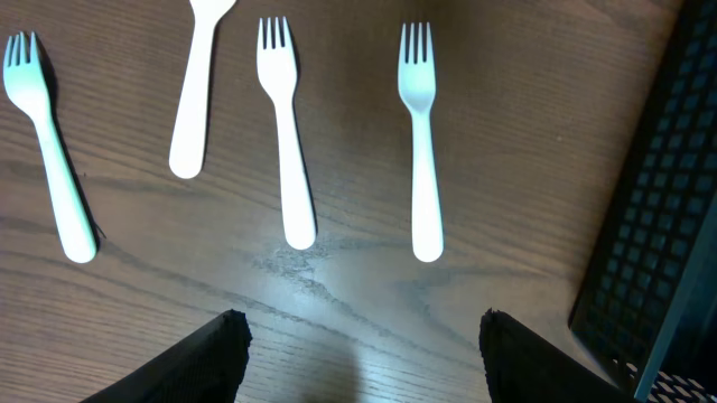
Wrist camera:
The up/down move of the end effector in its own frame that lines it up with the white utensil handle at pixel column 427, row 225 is 5.8 cm down.
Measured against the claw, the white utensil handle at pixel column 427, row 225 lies right.
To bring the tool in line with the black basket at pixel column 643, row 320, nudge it right.
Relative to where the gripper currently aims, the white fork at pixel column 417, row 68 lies 3.8 cm right and 4.5 cm up.
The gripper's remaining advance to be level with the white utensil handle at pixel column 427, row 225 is 15.7 cm.
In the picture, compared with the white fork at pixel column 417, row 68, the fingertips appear lower.
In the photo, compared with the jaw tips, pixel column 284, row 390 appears lower.
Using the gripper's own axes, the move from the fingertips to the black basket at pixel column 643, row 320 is 16.1 cm right, 7.9 cm down and 8.4 cm forward.
